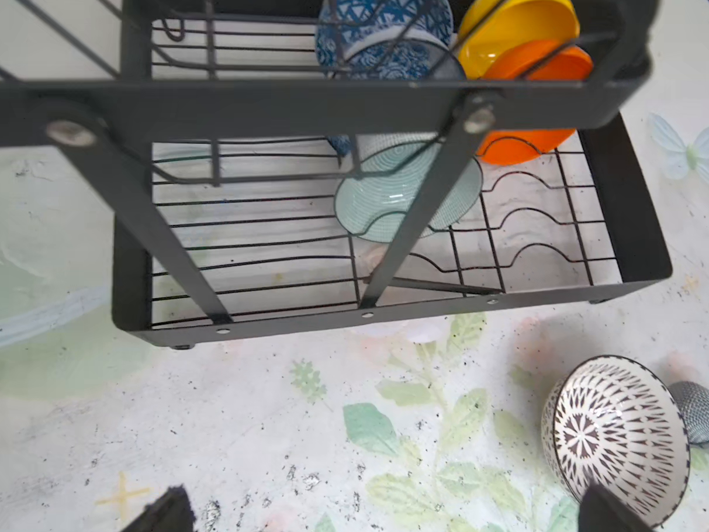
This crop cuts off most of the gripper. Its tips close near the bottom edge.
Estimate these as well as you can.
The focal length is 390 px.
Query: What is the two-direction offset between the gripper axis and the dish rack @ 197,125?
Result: The offset is 4.4 cm left and 7.8 cm up.
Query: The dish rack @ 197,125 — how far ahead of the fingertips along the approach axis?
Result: I'd say 3.9 cm.
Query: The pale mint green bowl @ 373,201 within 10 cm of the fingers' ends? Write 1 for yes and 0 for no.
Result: 0
